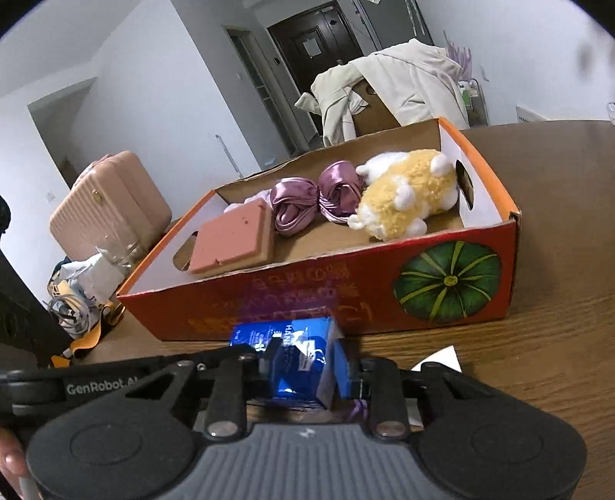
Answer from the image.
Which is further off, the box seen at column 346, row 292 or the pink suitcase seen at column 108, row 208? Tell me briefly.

The pink suitcase, by depth.

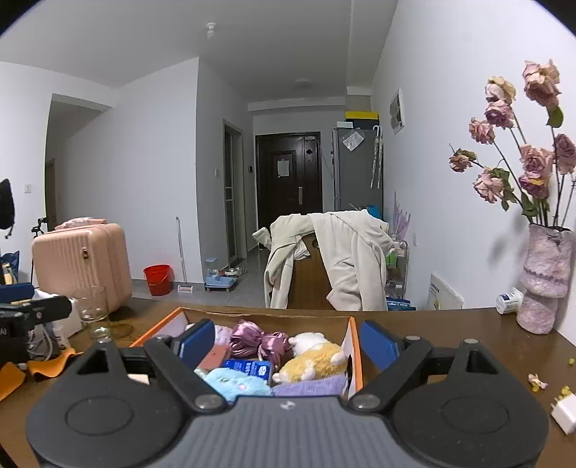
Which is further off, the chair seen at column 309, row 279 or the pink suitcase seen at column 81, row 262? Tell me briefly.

The chair, by depth.

